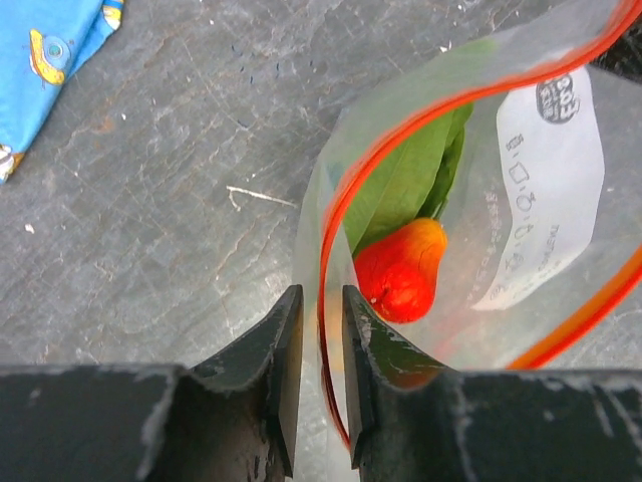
Q: lateral delta fingertips to the red fruit
Use inches. Format: JSON Positive means right.
A: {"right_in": 1.9}
Q: If we only count the gripper's forward direction, how far is the red fruit from the fingertips? Use inches. Format: JSON
A: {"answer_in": 2.5}
